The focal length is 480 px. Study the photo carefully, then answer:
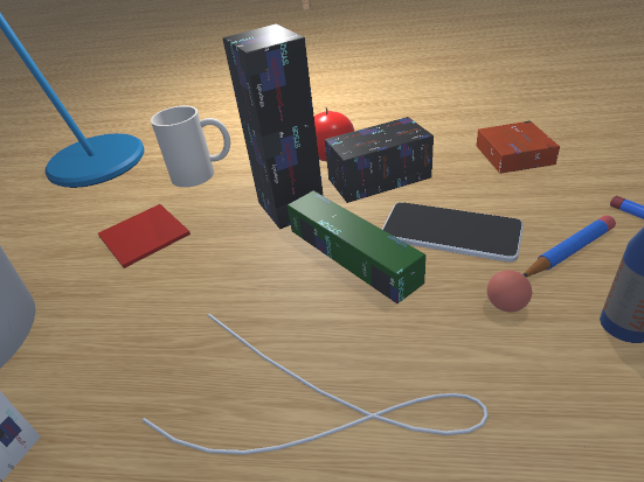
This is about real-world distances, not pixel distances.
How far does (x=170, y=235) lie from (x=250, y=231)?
10.5cm

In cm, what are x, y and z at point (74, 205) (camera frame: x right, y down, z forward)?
(-37.2, -5.3, 70.6)

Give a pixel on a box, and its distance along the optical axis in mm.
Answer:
[517,147], 650 mm

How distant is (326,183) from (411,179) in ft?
0.39

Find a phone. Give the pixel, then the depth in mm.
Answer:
(456, 231), 557 mm

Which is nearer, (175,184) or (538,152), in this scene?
(538,152)

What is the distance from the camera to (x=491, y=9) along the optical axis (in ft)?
4.14

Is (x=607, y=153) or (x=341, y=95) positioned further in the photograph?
(x=341, y=95)

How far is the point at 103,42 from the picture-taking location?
1.45m

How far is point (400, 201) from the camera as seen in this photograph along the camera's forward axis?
63.0 cm

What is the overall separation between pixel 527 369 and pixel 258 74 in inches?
14.85

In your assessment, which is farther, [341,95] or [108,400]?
[341,95]

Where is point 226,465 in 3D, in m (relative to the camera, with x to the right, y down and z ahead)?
(-0.075, 0.176, 0.375)

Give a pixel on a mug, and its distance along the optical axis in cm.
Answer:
(187, 145), 67.5 cm

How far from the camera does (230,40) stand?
0.51 metres

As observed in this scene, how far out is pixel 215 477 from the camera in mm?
367

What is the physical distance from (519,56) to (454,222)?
0.60 metres

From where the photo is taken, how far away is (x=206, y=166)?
0.71 m

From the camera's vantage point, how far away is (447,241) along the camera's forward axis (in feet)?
1.79

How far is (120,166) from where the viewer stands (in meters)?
0.76

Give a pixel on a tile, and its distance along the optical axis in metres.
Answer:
[143, 235], 0.619 metres
